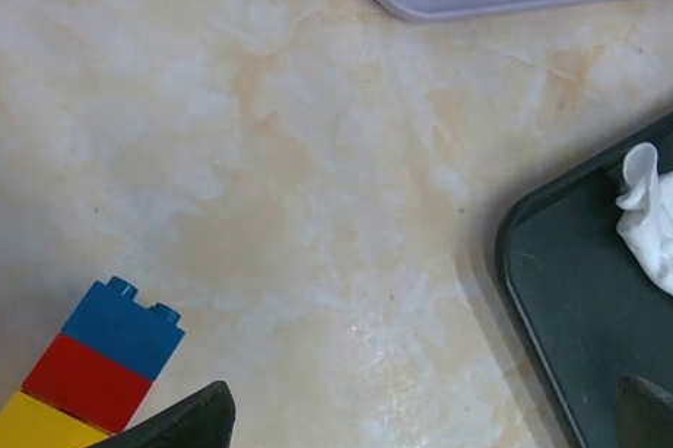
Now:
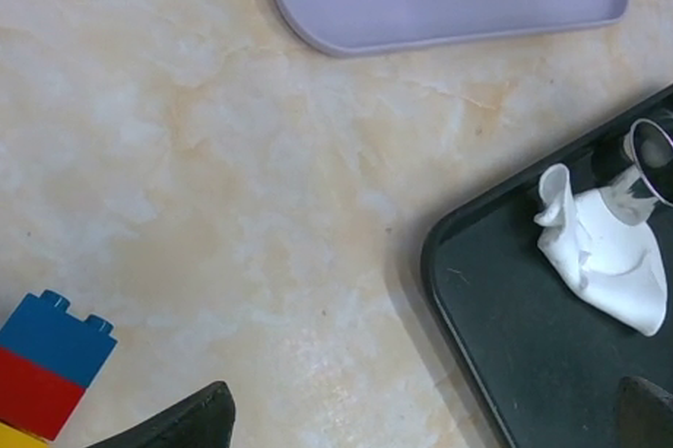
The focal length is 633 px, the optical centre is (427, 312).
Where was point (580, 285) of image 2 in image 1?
[659, 273]
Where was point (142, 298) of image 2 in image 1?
[208, 279]
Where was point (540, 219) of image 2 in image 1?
[623, 202]
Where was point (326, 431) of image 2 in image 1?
[389, 420]
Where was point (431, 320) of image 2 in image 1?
[501, 307]
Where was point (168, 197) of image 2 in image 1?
[236, 173]
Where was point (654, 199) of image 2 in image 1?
out of view
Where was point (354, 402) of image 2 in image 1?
[419, 391]
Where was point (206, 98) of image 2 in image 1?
[277, 67]
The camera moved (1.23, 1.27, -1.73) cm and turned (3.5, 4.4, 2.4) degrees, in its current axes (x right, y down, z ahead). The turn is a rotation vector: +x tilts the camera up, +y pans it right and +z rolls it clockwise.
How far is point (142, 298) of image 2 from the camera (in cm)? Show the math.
Same point in image 1: (208, 279)
Lens distortion: small
Corrected for the turn = (208, 279) rotated by (-3.5, -4.4, -2.4) degrees = (152, 328)
Shift in y = 328 - 298 = 30 px
Pixels from centre = 328 - 312 = 16 px
Depth = (focal length × move down - pixels from centre × move ahead) / shift = (633 × 1.27 - 16 × (-1.73)) / 30 = (803.91 - (-27.68)) / 30 = 831.59 / 30 = 27.7 cm
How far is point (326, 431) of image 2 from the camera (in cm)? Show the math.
Same point in image 1: (389, 420)
Lens distortion: small
Corrected for the turn = (389, 420) rotated by (-3.5, -4.4, -2.4) degrees = (345, 464)
Shift in y = 464 - 431 = 33 px
Pixels from centre = 464 - 312 = 152 px
Depth = (focal length × move down - pixels from centre × move ahead) / shift = (633 × 1.27 - 152 × (-1.73)) / 33 = (803.91 - (-262.96)) / 33 = 1066.87 / 33 = 32.3 cm
